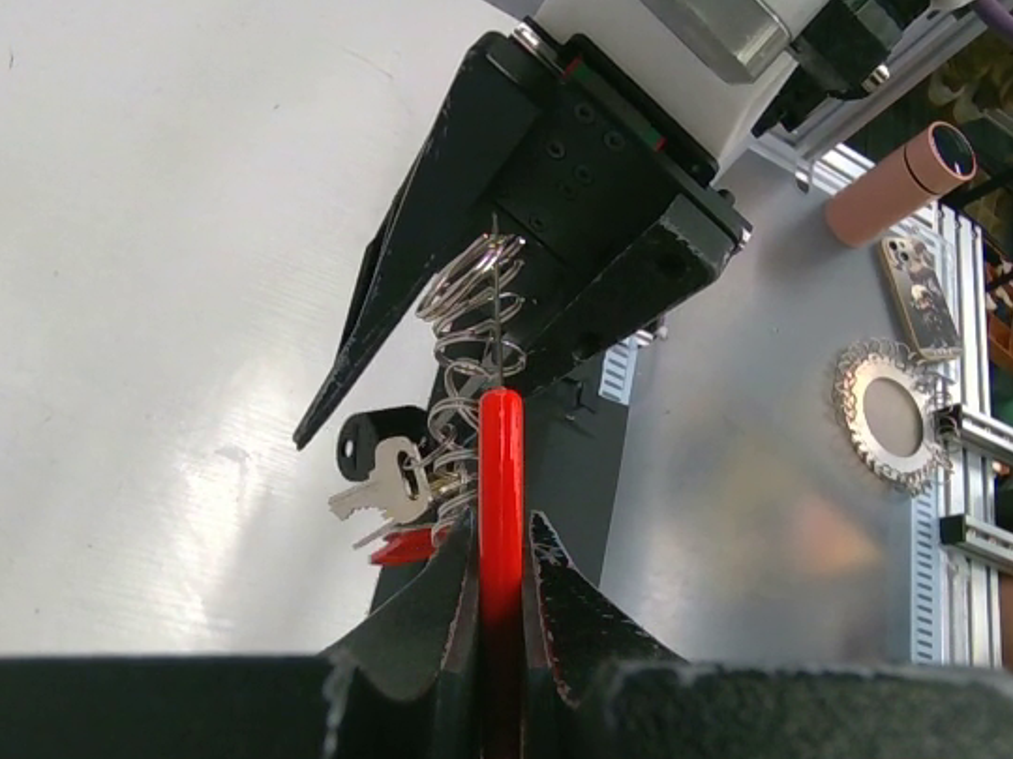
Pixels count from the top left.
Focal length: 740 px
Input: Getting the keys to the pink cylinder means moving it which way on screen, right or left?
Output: right
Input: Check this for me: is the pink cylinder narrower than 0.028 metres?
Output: no
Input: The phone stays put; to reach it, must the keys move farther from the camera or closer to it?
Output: farther
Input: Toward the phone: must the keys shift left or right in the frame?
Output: right
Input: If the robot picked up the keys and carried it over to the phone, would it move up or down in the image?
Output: up
